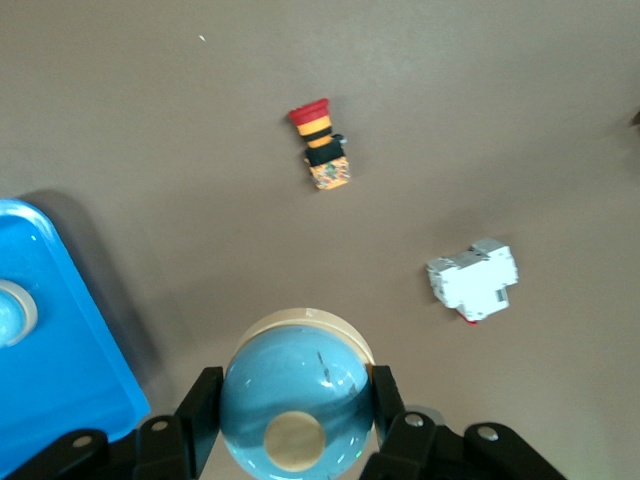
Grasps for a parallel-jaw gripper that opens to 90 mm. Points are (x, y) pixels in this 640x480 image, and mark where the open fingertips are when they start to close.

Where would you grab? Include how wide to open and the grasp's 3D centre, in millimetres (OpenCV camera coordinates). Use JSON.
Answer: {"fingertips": [[292, 157], [351, 133]], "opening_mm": 60, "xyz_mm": [0, -90, 363]}

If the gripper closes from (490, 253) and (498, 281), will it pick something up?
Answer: No

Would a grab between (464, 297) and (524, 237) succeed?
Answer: No

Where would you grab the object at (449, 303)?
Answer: [[443, 251], [460, 324]]

